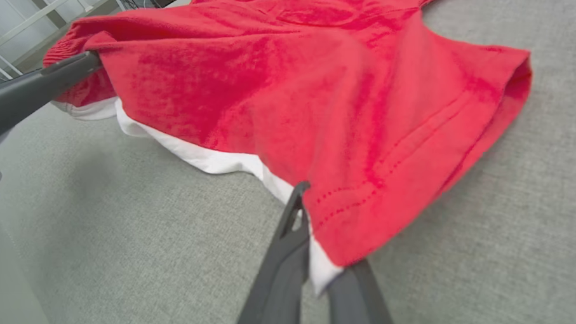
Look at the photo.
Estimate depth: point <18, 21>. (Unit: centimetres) ~271.7 cm
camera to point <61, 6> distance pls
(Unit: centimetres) ~287.2 cm
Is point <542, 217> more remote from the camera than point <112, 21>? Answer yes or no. No
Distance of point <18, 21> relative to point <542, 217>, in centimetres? ~368.4 cm
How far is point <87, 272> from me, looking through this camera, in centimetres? ~19.7 cm
